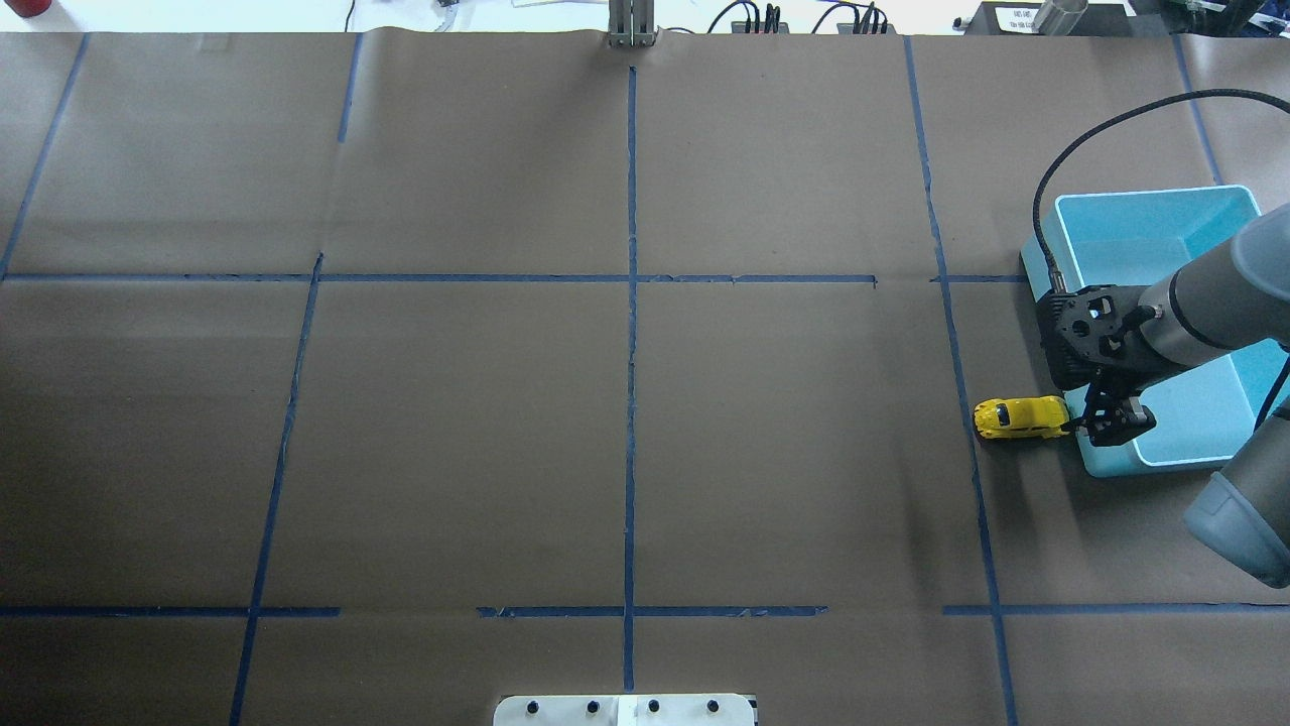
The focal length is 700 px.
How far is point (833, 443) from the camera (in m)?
0.824
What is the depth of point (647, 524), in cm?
78.9
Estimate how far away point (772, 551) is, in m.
0.783
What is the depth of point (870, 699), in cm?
73.0
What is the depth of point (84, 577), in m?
0.760
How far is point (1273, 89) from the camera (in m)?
1.017
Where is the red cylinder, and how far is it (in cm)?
(28, 8), 116.5 cm
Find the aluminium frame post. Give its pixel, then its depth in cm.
(631, 22), 99.3 cm
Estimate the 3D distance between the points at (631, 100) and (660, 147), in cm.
8.7
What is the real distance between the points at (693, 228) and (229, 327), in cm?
59.4
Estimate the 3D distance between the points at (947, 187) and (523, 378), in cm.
61.7
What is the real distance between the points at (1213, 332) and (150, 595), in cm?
102.1
